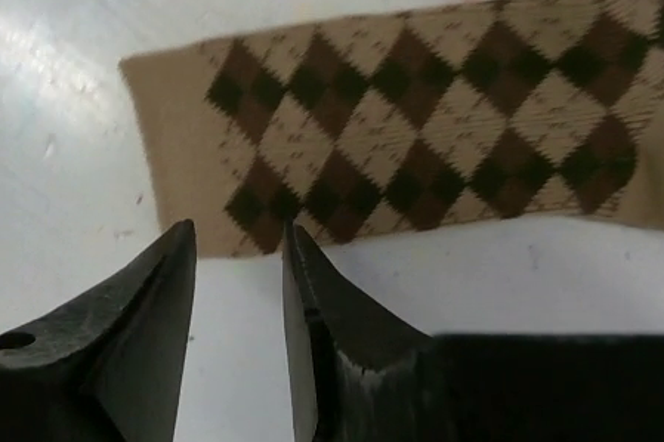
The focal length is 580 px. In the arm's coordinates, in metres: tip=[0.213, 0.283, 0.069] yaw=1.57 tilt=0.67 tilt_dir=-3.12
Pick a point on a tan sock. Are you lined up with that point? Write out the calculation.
Tan sock: at (414, 120)
Where the gripper would land, going straight down: (248, 183)
Error right in the picture: about 0.058 m
Error up in the picture: about 0.022 m
Picture right, in the arm's axes = (cos(yaw), sin(yaw)) = (cos(1.57), sin(1.57)) = (0.001, 1.000)
Picture up, in the arm's axes = (-sin(yaw), cos(yaw)) = (-1.000, 0.001)
Move = error right * picture right + error up * picture up = 0.058 * (0.001, 1.000) + 0.022 * (-1.000, 0.001) = (-0.022, 0.058) m
Goal = tip + move = (0.213, 0.283) + (-0.022, 0.058) = (0.191, 0.341) m
Distance to move = sqrt((-0.022)^2 + 0.058^2) = 0.062 m
Lined up (within 0.02 m)? 0.062 >= 0.02, so no
